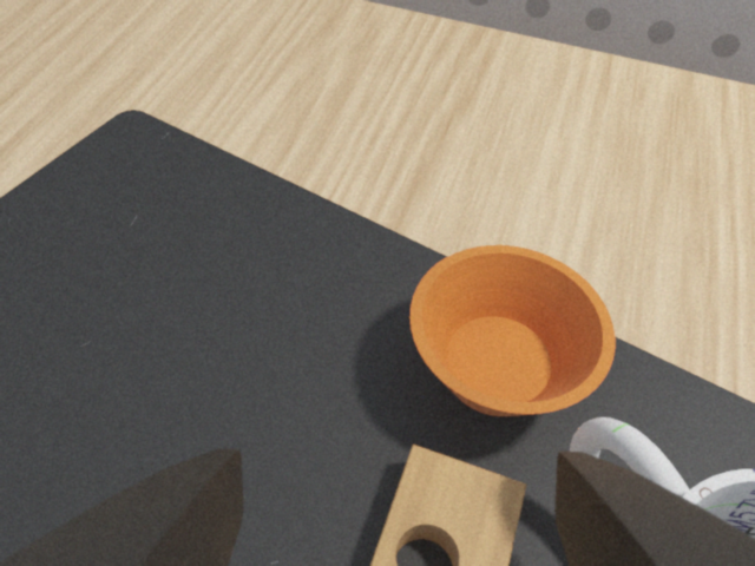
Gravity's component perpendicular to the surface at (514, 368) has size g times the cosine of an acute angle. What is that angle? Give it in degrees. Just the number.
0
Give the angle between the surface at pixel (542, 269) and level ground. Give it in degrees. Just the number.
63
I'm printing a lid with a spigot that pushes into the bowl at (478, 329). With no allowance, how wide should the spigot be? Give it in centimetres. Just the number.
7.3
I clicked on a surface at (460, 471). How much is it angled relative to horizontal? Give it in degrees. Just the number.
0
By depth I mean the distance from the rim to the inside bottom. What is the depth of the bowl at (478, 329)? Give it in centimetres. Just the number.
2.8
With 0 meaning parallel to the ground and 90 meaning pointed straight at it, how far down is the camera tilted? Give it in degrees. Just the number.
52
